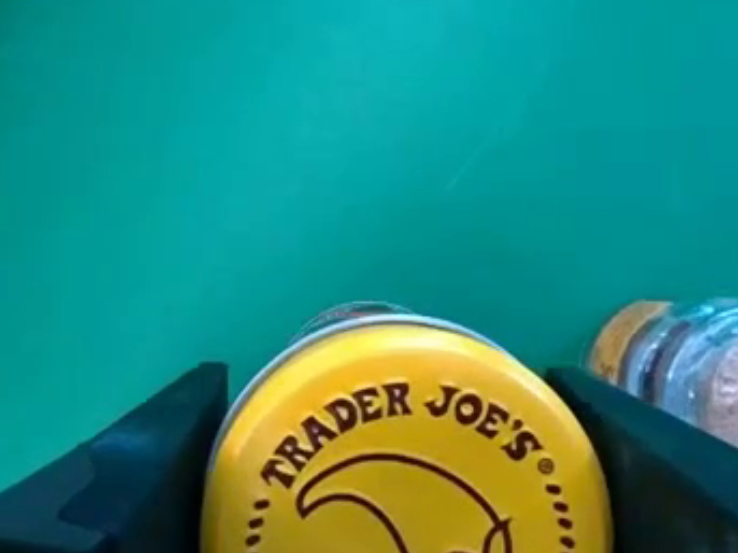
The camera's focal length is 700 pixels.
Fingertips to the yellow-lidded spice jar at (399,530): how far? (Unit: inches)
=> ~1.2 in
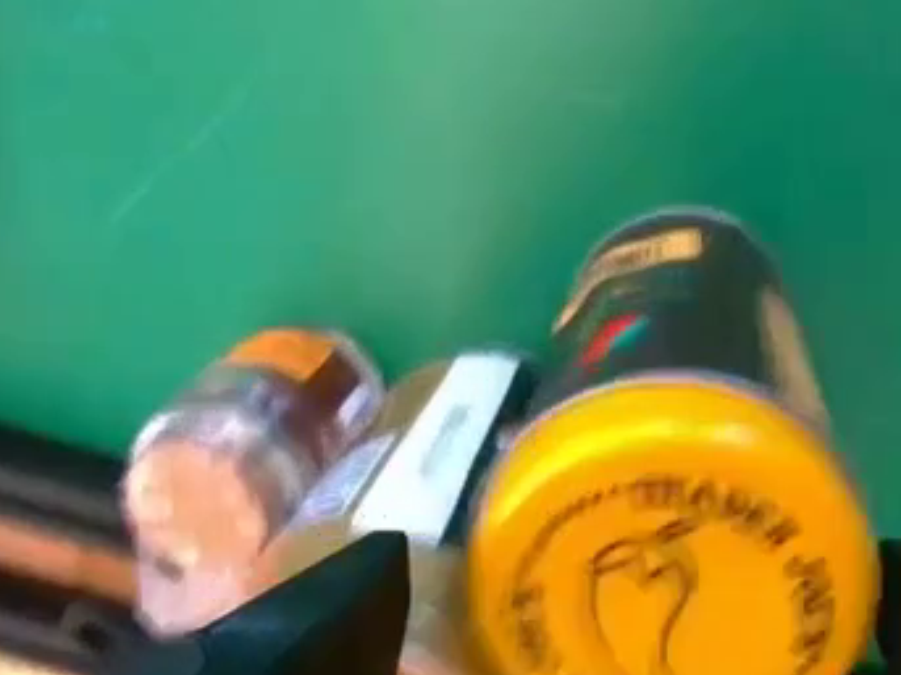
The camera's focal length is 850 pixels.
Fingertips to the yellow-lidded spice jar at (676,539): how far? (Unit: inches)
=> ~0.6 in
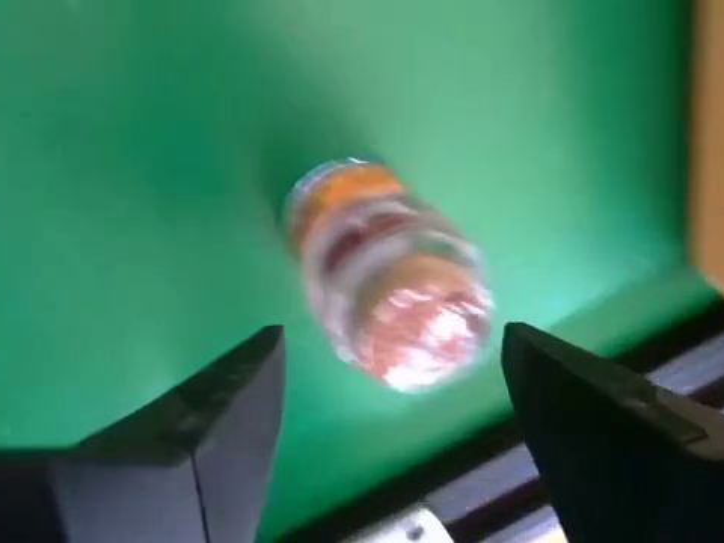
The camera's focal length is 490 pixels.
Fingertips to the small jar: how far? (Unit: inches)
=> ~0.7 in
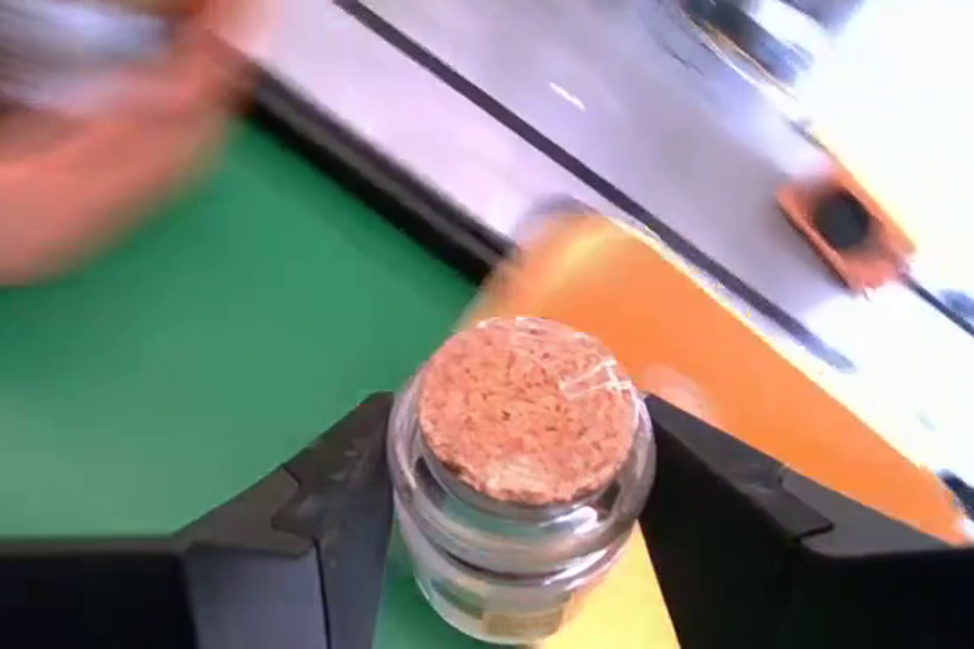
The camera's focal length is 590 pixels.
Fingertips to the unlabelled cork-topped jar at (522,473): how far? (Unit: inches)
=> ~1.3 in
